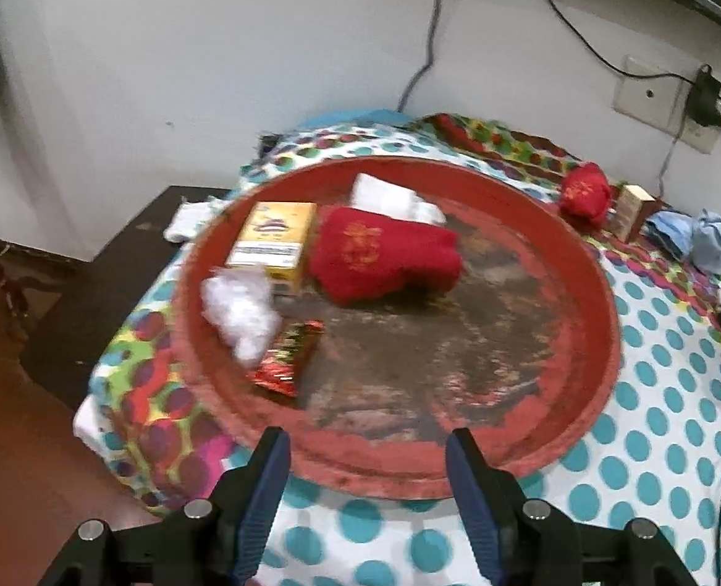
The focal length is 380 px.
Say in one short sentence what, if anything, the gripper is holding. The gripper is not holding anything.
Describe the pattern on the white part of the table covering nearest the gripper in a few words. Teal polka dots
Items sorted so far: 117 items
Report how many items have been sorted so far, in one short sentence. So far, 117 items have been sorted.
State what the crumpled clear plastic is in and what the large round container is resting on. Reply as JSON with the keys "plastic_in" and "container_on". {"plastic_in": "round red tray", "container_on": "dotted tablecloth"}
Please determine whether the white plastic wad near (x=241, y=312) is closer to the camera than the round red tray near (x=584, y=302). Yes
